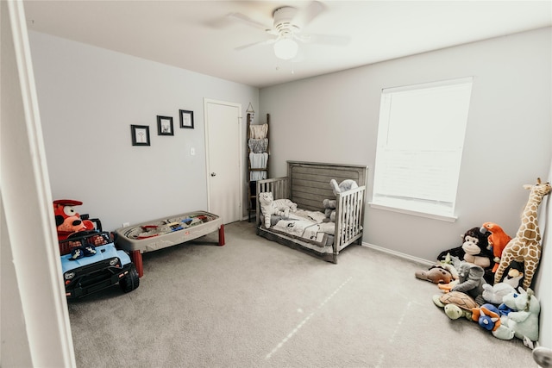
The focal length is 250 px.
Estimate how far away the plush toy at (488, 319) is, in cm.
187.9
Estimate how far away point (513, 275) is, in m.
2.029
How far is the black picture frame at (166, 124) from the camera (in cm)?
325.0
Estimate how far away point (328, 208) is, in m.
3.438
